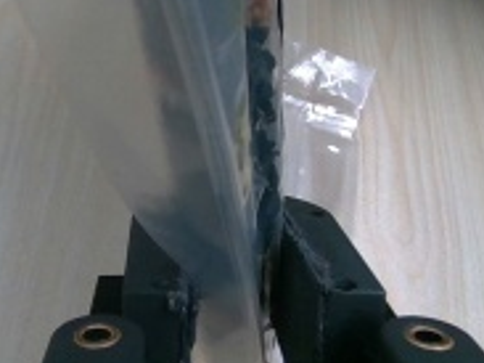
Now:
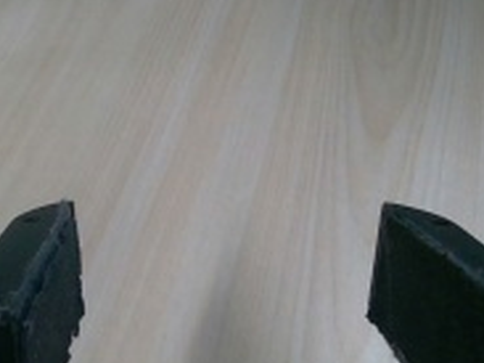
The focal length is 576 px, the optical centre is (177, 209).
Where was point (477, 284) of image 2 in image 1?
on the gripper
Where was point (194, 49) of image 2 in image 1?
hidden
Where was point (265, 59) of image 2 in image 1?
hidden
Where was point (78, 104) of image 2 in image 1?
out of view
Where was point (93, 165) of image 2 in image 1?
out of view
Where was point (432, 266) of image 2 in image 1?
on the gripper
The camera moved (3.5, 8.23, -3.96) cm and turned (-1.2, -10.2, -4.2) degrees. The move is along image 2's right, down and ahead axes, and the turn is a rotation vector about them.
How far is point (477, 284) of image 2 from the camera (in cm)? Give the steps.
In image 1: it moves with the camera, so can't triangulate
Estimated depth ≈ 7.5 cm
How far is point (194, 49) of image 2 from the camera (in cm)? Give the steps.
In image 1: hidden, so can't triangulate
Estimated depth ≈ 22.4 cm
